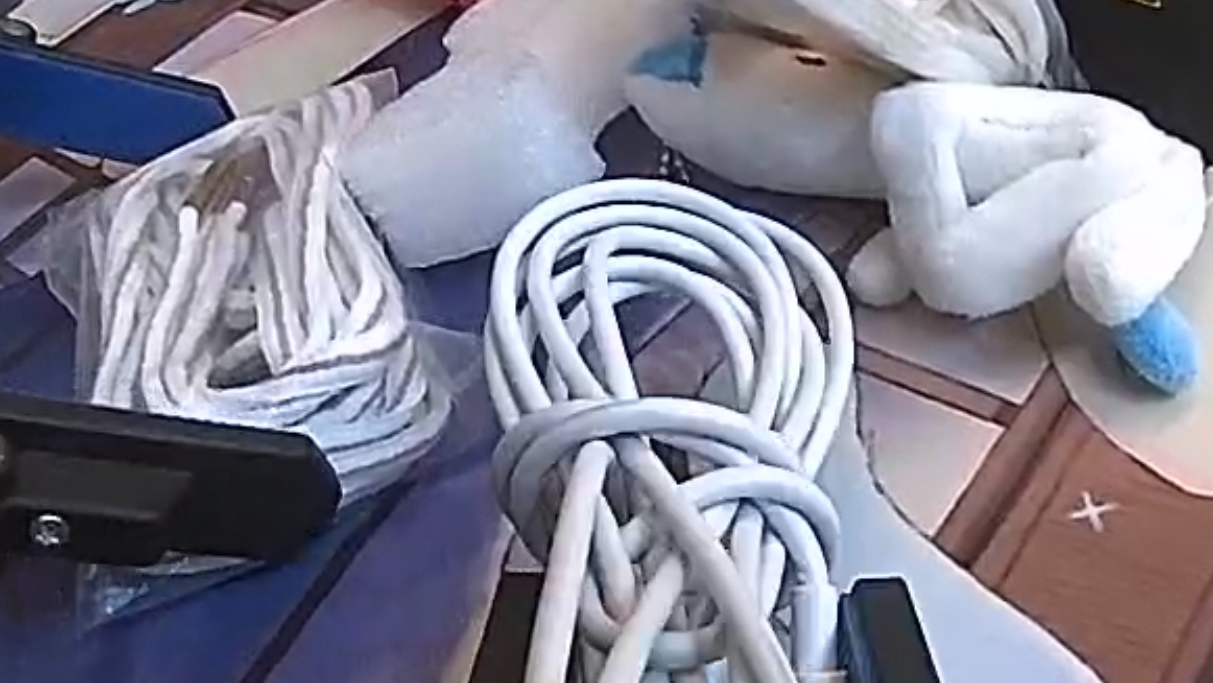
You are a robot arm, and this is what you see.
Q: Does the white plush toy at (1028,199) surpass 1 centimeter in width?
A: yes
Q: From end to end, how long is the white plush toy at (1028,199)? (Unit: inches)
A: 1.8
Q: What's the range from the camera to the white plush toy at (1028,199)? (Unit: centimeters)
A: 17.3
